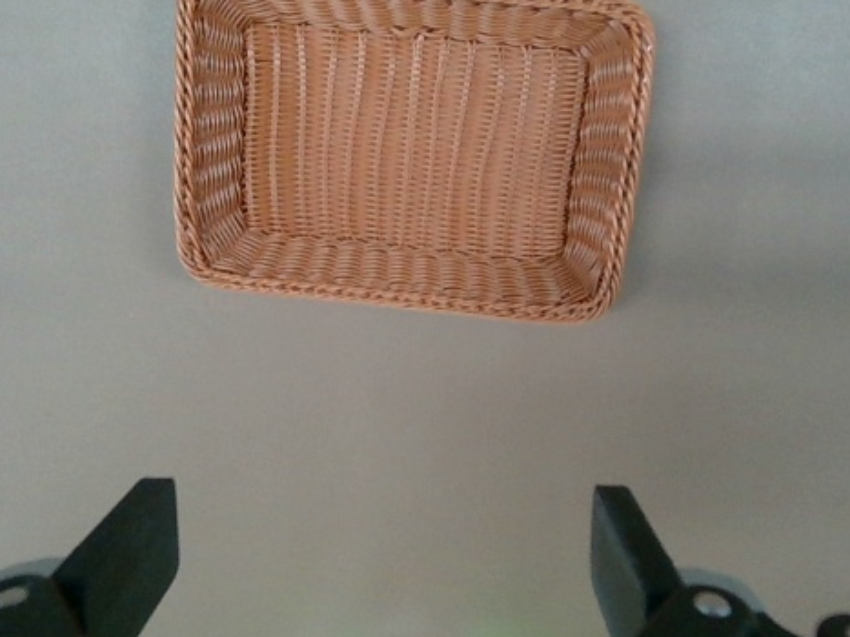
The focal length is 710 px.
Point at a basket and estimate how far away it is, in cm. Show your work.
Location: (401, 139)
Opposite edges: (176, 115), (638, 164)
Span in pixels = √((638 - 176)² + (164 - 115)²) = 465 px
Actual span ≈ 34.3 cm
Depth = focal length · actual span / span in pixels = 710 · 34.3 / 465 = 52.4 cm
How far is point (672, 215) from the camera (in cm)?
59.3
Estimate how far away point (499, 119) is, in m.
0.573
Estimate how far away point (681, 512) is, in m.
0.655
